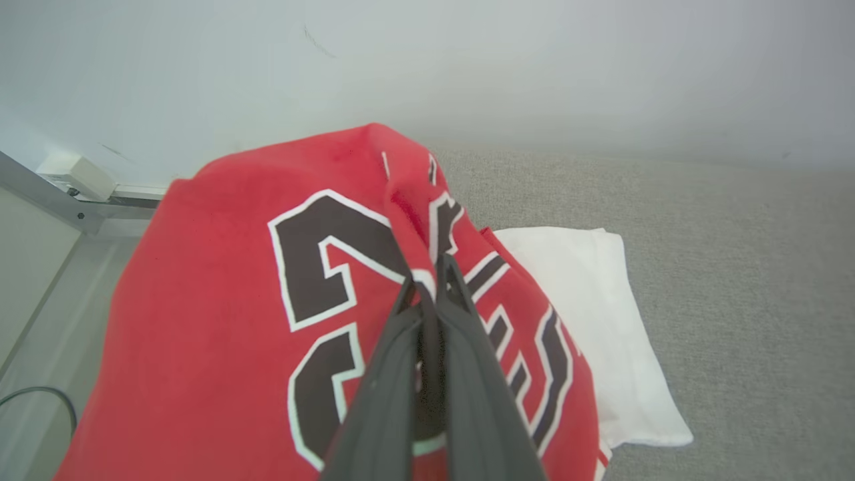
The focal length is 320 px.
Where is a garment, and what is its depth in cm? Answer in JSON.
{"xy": [571, 258], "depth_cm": 20.2}
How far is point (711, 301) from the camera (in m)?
0.185
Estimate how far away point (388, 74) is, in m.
0.351
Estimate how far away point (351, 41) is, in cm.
32.5
